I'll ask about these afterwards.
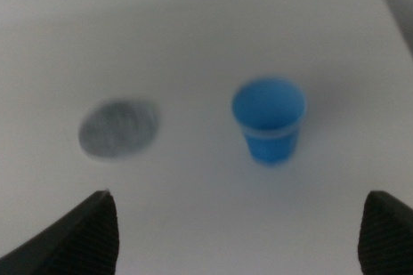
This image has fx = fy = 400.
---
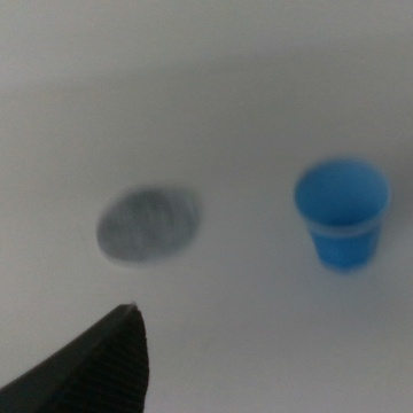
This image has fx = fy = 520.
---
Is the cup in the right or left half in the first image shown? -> right
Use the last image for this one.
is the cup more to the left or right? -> right
